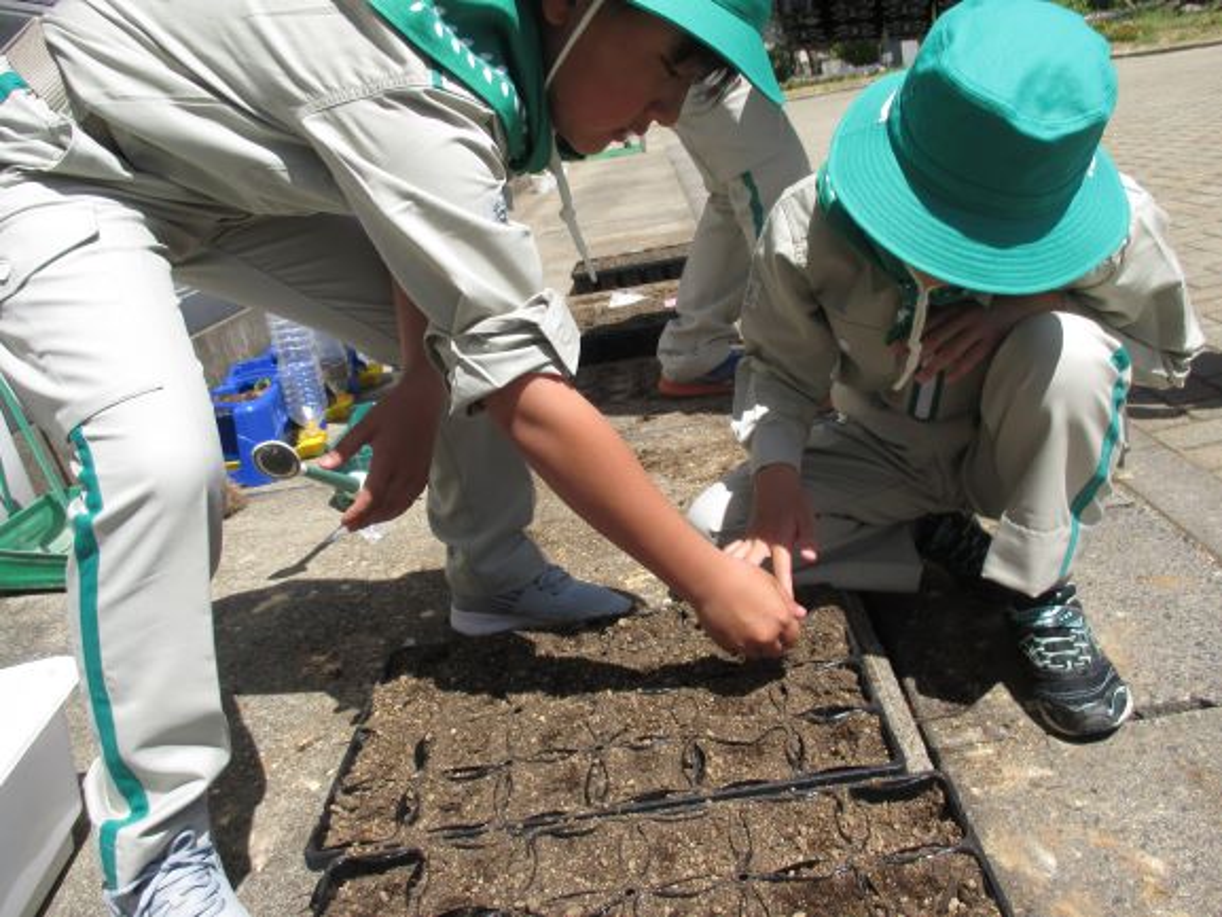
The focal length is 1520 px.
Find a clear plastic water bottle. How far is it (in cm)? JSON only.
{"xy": [297, 371], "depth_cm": 281.4}
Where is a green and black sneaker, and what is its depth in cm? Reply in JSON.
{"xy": [1068, 666], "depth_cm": 161.4}
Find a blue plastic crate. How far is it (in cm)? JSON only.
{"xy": [248, 424], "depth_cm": 259.2}
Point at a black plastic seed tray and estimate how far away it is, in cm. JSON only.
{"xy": [598, 729], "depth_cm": 164.5}
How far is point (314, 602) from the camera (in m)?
2.061
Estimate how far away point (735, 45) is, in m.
1.420
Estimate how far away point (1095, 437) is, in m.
1.614
